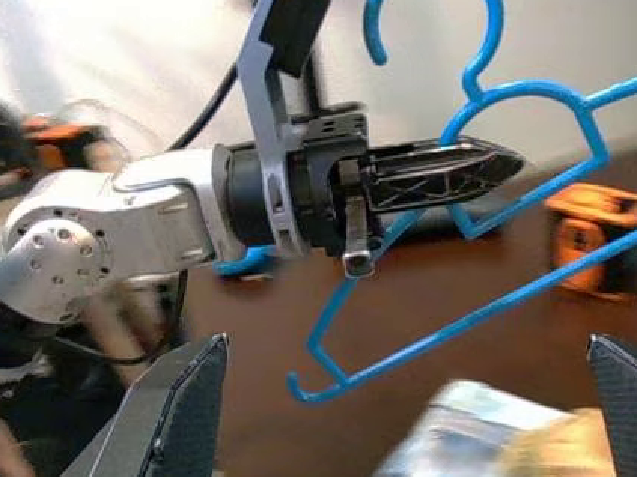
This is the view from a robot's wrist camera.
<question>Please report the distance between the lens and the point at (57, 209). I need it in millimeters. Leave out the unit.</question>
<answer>273</answer>
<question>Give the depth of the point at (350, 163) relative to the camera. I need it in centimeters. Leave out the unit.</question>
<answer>26.0</answer>
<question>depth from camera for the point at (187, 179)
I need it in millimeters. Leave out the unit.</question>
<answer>273</answer>
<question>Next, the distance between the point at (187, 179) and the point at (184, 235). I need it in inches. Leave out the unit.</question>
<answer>1.0</answer>
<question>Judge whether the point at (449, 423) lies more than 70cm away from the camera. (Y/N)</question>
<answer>N</answer>
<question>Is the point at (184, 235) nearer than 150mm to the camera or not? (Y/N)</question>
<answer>N</answer>
